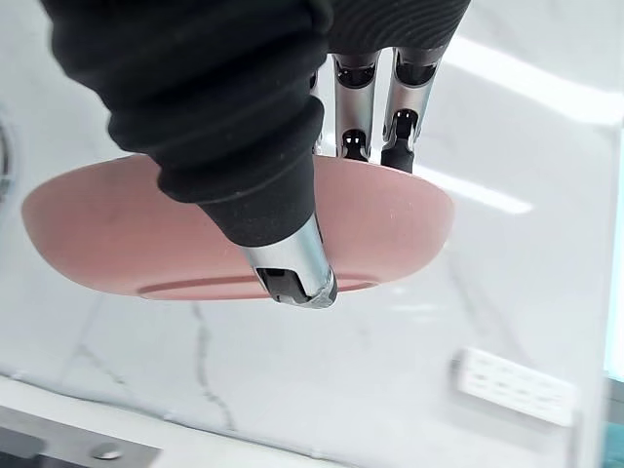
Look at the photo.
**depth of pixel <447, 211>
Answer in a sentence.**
That's 12.4 cm.

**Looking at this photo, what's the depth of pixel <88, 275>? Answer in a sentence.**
It's roughly 12.1 cm from the lens.

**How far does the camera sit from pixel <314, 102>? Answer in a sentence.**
I'd say 6.0 cm.

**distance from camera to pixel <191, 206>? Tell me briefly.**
Depth: 8.8 cm.

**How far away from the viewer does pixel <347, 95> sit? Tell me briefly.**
Roughly 13.9 cm.

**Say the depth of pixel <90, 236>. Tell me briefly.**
Close to 11.7 cm.

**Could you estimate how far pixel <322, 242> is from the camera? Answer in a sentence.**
I'd estimate 9.8 cm.

